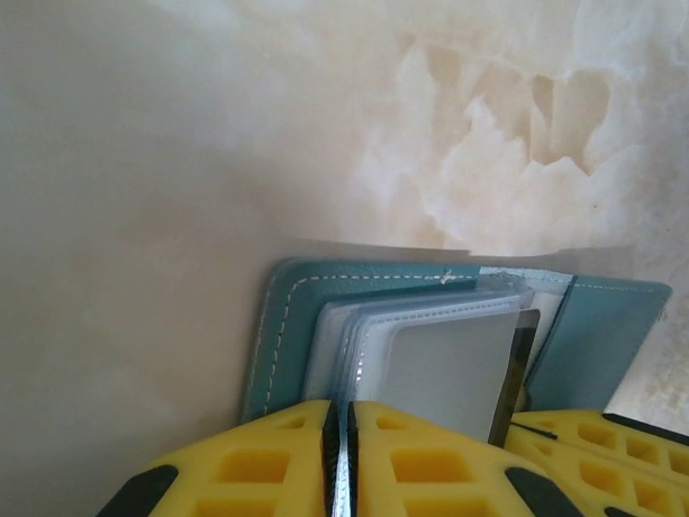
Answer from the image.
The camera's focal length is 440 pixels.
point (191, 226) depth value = 0.069 m
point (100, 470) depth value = 0.073 m
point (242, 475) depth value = 0.071 m
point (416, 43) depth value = 0.083 m
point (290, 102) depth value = 0.072 m
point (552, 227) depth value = 0.134 m
